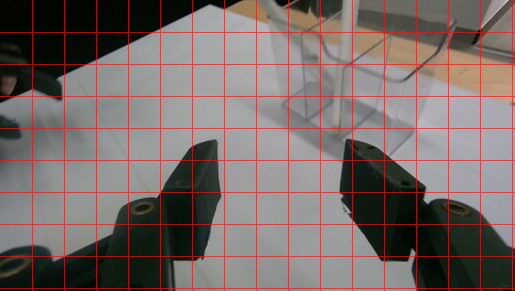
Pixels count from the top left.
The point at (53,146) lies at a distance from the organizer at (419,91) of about 15.6 in.
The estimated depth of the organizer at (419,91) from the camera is 7.5 in.
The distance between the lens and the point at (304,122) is 10.8 in.
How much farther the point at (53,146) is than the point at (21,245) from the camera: 3.5 in.
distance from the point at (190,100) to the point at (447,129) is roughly 10.9 in
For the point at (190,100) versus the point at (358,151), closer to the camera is the point at (358,151).
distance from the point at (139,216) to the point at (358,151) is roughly 2.8 in
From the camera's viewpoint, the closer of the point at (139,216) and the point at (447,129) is the point at (139,216).
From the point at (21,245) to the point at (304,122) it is 11.3 in.
